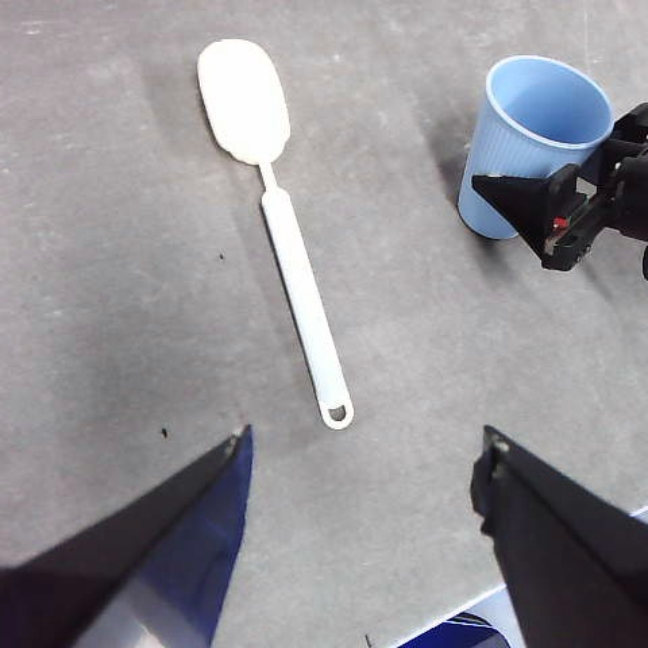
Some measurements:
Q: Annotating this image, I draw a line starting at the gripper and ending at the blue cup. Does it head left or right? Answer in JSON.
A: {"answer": "right"}
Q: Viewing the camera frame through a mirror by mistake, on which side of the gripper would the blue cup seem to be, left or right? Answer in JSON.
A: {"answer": "left"}
